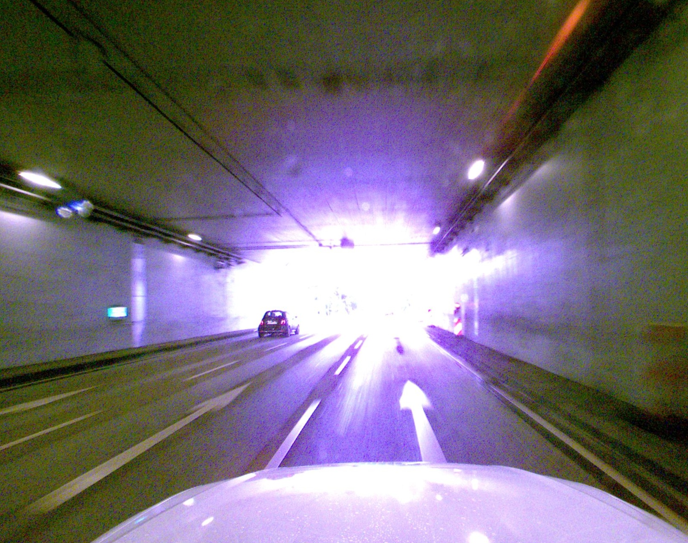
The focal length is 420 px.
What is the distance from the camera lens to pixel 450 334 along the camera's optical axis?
58.6ft

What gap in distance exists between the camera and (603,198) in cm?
587

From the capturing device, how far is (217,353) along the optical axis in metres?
14.8

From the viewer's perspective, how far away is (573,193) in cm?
685

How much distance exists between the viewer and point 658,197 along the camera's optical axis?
464 cm

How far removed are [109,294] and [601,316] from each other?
14.7m

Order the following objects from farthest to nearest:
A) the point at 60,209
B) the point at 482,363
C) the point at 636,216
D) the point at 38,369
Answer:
the point at 60,209 > the point at 38,369 > the point at 482,363 > the point at 636,216

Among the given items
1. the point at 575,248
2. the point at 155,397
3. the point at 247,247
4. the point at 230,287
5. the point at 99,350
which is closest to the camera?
the point at 575,248

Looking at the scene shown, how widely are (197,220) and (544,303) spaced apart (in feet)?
43.8

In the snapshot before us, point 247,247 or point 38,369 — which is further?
point 247,247

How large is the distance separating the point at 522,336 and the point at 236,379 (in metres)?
6.60

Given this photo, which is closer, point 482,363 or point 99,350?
point 482,363

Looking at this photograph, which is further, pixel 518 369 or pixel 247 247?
pixel 247 247

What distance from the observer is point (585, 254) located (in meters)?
6.44

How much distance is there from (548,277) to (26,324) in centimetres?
1275

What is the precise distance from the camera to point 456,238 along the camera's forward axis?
18422 millimetres

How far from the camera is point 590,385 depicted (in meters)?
6.09

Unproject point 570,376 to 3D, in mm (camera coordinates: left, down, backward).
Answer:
(-4020, 1838, -6903)

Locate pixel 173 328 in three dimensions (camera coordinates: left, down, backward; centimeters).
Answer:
(733, 254, -1889)

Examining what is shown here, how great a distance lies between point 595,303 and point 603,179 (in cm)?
183

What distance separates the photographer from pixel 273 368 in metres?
10.5

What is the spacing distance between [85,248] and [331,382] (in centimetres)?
1001

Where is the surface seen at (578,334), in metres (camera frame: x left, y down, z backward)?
(-3.99, 1.05, -6.64)
